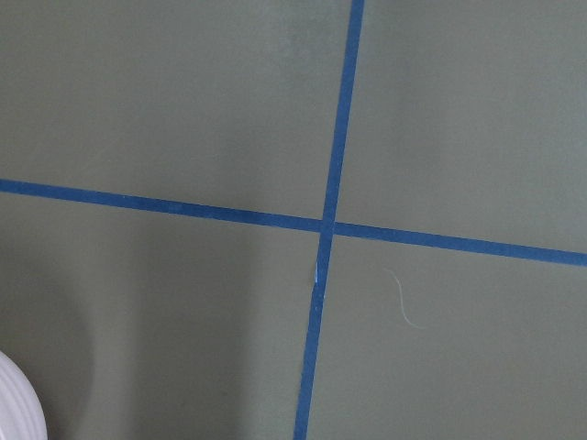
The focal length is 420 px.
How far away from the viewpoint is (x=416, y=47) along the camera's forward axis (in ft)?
1.11

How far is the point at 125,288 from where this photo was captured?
0.33m

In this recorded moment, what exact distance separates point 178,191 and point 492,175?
25.0 cm

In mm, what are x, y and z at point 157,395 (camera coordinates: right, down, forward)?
(-108, 139, 333)

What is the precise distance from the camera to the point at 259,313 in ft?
1.10

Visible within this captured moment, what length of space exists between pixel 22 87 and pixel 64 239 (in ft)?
0.42

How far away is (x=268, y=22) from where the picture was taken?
1.113ft

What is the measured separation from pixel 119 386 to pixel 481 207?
12.52 inches

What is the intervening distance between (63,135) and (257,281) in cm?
19.3

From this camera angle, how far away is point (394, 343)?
13.18 inches

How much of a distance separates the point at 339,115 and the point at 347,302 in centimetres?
14.8

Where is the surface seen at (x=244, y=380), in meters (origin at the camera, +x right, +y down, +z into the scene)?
(-0.039, 0.128, 0.333)

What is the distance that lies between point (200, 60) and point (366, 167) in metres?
0.16

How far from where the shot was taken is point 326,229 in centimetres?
33.6

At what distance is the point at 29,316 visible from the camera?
1.093ft

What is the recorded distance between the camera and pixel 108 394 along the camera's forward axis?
1.090 feet

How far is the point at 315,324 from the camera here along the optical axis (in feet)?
1.10

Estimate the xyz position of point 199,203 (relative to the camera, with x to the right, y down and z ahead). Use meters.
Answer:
(-0.075, -0.012, 0.336)
